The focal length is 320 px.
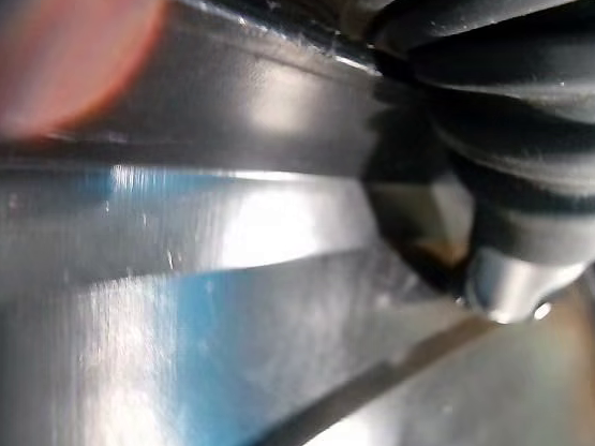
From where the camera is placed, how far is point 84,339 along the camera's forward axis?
0.258ft

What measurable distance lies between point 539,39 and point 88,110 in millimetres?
107

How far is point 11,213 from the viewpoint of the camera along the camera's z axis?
0.321 feet

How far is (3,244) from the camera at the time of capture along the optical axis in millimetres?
96

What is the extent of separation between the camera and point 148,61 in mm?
78

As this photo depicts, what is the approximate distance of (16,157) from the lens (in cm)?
10.4

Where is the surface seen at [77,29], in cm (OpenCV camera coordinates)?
(-4.6, -4.1, 7.4)

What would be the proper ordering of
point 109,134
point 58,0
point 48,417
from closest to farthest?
point 58,0 → point 48,417 → point 109,134

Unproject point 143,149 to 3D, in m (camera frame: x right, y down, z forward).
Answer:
(-0.043, -0.020, 0.095)

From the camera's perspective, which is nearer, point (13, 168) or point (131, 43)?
point (131, 43)

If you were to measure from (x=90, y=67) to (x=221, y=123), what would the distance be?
1.38 inches

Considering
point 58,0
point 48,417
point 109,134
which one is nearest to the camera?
point 58,0

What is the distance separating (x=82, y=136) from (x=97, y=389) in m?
0.07

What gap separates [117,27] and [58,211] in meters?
0.06

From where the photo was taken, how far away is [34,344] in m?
0.08

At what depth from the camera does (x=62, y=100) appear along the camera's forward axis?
9.4cm

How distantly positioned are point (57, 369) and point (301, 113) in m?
0.08

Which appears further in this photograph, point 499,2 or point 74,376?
point 74,376

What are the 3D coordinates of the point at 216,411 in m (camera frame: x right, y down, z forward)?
(-0.021, 0.048, 0.082)

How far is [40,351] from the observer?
3.15 inches

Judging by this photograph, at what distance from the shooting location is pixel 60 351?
7.8cm

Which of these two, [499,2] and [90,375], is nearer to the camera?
[499,2]

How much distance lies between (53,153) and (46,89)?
21 mm
